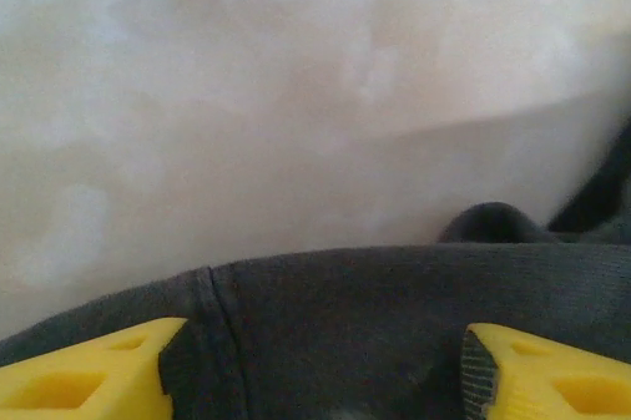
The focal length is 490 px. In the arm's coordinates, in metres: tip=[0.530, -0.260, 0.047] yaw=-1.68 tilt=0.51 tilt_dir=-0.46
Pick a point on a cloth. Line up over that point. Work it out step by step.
Cloth: pixel (309, 355)
Where the gripper would land: (324, 338)
Gap right in the picture: about -0.003 m
Gap up in the picture: about -0.003 m
Picture right, in the arm's axes = (cos(yaw), sin(yaw)) = (cos(-1.68), sin(-1.68)) = (-0.109, -0.994)
Picture up, in the arm's axes = (-sin(yaw), cos(yaw)) = (0.994, -0.109)
Move = gap right * picture right + gap up * picture up = -0.003 * (-0.109, -0.994) + (-0.003) * (0.994, -0.109) = (-0.003, 0.003) m
Goal = tip + move = (0.530, -0.260) + (-0.003, 0.003) = (0.527, -0.257) m
Length of the move = sqrt((-0.003)^2 + 0.003^2) = 0.004 m
Lined up already (within 0.02 m)? 0.004 < 0.02, so yes
